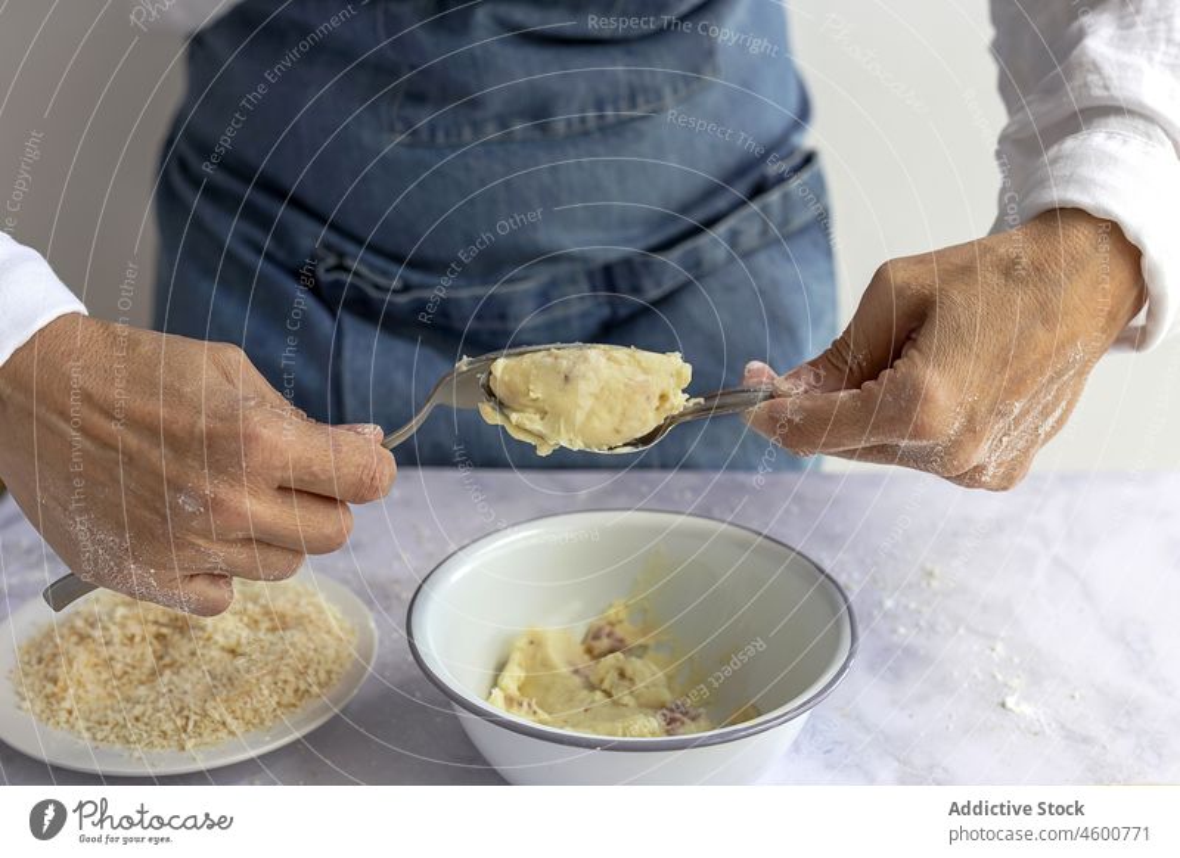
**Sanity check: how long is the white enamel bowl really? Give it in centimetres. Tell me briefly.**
Roughly 16.0 centimetres at its longest.

